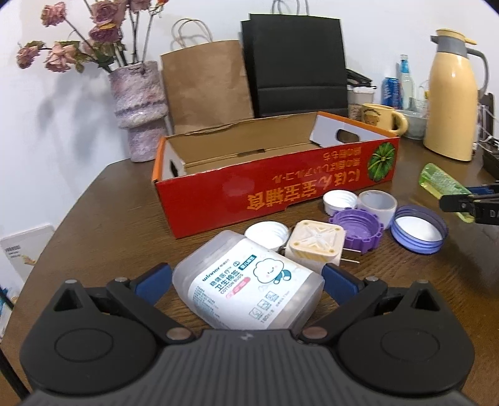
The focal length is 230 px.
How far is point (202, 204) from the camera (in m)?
0.236
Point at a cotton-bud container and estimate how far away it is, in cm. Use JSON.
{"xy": [249, 283], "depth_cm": 13.2}
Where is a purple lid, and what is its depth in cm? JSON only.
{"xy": [357, 230], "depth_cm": 21.1}
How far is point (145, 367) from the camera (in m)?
0.042
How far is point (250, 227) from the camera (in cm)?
22.6
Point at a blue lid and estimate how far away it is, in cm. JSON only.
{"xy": [418, 228], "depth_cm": 20.8}
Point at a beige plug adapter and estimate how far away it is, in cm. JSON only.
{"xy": [315, 245], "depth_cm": 17.0}
